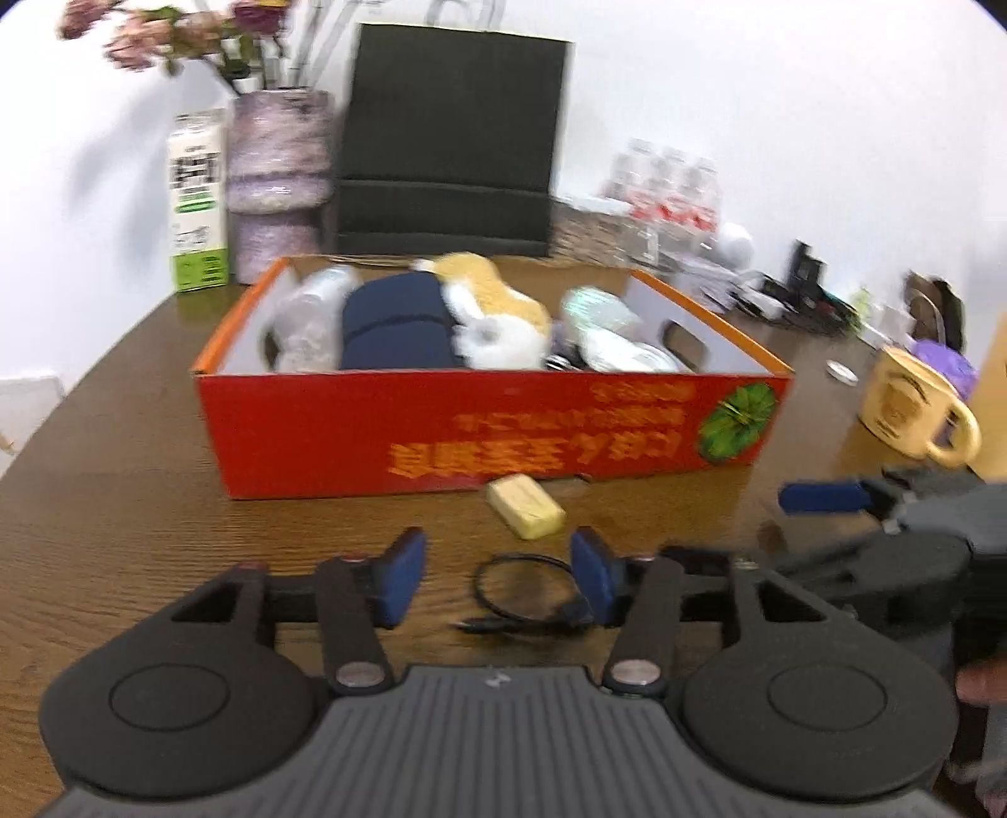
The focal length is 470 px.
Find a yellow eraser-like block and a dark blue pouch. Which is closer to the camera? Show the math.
Yellow eraser-like block: at (525, 506), depth ≈ 21.5 cm
Dark blue pouch: at (396, 328), depth ≈ 25.3 cm
Comparison: 21.5 < 25.3
Closer to the camera: yellow eraser-like block
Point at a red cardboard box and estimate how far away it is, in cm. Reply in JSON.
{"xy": [328, 433], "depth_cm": 19.6}
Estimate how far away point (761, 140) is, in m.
0.616
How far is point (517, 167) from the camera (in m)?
0.491
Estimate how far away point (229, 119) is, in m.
0.402
